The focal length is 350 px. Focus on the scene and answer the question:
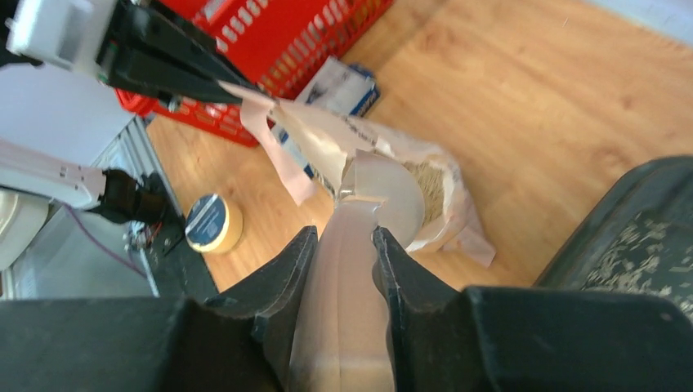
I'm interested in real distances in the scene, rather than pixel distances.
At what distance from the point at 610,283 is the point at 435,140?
269 millimetres

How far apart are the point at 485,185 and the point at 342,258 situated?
38.5 cm

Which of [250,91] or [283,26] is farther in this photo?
[283,26]

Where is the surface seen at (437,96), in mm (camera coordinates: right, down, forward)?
(143, -147, 528)

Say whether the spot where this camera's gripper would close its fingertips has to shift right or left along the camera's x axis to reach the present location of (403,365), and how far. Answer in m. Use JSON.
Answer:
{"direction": "right", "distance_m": 0.018}

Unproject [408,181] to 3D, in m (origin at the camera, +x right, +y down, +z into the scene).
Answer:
(0.036, -0.007, 0.194)

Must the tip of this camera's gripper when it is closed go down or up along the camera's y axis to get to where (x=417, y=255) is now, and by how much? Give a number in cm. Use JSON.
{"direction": "down", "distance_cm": 6.5}

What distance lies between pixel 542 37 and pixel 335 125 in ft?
1.253

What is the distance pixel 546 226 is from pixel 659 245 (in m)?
0.104

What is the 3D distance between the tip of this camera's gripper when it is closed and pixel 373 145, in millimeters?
149

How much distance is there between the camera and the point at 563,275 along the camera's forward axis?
0.327 metres

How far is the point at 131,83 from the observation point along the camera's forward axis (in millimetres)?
256

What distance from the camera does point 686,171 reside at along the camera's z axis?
0.309 metres

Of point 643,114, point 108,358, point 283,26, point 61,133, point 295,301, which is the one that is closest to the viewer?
point 108,358

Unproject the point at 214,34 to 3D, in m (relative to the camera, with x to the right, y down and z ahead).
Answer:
(-0.165, -0.205, 0.447)

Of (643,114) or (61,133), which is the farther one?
(61,133)

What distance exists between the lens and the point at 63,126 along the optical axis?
0.802 metres

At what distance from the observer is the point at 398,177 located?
192 millimetres

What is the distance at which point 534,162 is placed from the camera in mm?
442

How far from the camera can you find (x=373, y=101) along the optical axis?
0.567 m

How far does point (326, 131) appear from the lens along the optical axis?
0.268 metres

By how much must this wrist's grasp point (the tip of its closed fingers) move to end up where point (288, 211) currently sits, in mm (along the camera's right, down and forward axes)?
(-85, 11, 442)

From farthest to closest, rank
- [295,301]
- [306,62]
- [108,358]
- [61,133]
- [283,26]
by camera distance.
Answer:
1. [61,133]
2. [306,62]
3. [283,26]
4. [295,301]
5. [108,358]

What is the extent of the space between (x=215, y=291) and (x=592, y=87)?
0.640 meters

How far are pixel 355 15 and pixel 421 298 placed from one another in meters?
0.600

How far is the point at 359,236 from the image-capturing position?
0.140 m
